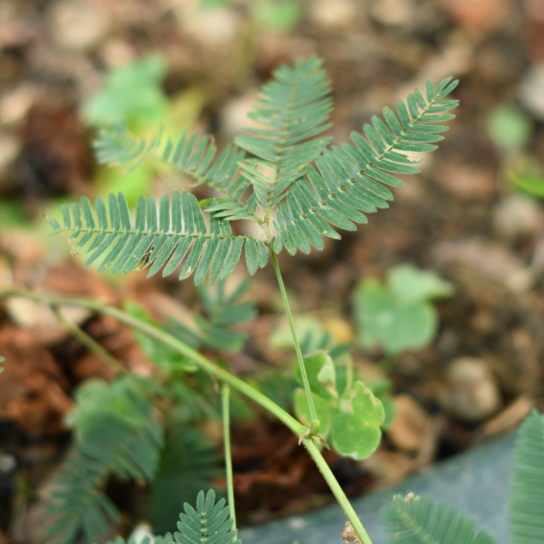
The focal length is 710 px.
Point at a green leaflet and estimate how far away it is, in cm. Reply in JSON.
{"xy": [152, 236], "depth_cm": 12.7}
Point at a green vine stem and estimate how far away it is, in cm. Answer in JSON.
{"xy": [298, 353], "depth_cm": 12.9}
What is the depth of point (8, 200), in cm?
23.9
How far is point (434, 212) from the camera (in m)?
0.259
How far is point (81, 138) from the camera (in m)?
0.250
